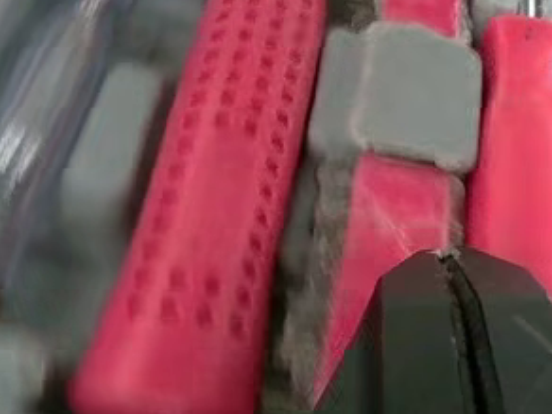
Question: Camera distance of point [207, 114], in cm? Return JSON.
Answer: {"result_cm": 11.3}

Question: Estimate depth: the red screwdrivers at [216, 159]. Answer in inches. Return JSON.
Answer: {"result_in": 4.3}

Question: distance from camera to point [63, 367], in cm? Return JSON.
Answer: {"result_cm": 9.8}

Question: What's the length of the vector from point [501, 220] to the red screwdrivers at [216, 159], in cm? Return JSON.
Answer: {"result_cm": 4.4}

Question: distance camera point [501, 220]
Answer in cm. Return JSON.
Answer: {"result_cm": 11.2}

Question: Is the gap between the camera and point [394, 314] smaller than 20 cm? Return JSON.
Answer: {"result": true}

